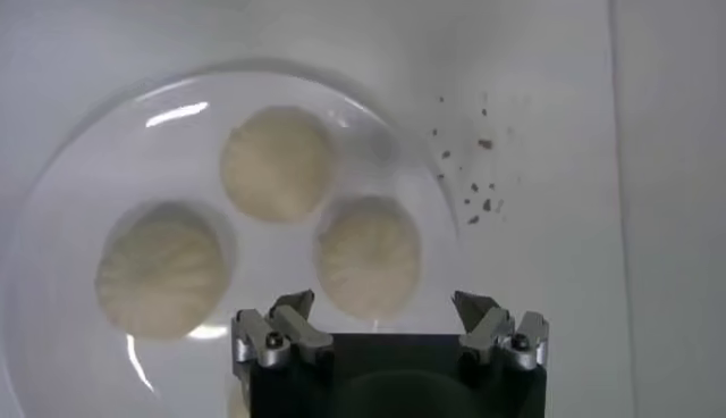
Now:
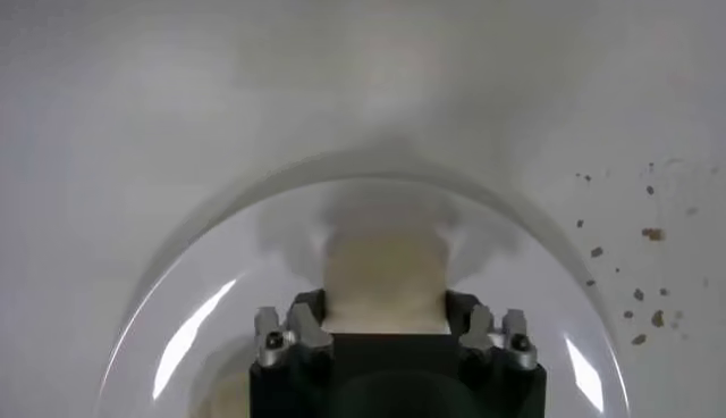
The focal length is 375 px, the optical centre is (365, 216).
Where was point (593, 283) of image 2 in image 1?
[443, 177]
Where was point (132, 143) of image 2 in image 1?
[53, 29]
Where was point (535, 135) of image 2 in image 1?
[403, 63]
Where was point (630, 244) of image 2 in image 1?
[469, 150]
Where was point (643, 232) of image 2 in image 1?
[479, 142]
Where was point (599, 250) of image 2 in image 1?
[447, 153]
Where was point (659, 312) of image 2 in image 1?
[488, 200]
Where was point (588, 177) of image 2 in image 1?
[440, 98]
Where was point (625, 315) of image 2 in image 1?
[464, 202]
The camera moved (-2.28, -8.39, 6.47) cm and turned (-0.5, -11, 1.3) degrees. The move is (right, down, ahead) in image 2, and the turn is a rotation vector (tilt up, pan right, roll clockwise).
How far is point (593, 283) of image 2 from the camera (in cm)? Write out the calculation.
Match in image 1: (443, 177)
Lens distortion: small
Corrected for the turn = (443, 177) rotated by (0.5, 11, -1.3) degrees = (521, 168)
Shift in y = 168 - 283 = -115 px
Pixels from centre = 168 - 216 = -48 px
Depth = (focal length * move down - pixels from centre * move ahead) / shift = (375 * (-8.39) - (-48) * 6.47) / (-115) = (-3146.25 - (-310.56)) / (-115) = -2835.69 / (-115) = 24.7 cm
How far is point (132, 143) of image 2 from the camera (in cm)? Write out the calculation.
Match in image 1: (53, 29)
Lens distortion: small
Corrected for the turn = (53, 29) rotated by (0.5, 11, -1.3) degrees = (155, 54)
Shift in y = 54 - 143 = -89 px
Pixels from centre = 54 - 216 = -162 px
Depth = (focal length * move down - pixels from centre * move ahead) / shift = (375 * (-8.39) - (-162) * 6.47) / (-89) = (-3146.25 - (-1048.14)) / (-89) = -2098.11 / (-89) = 23.6 cm
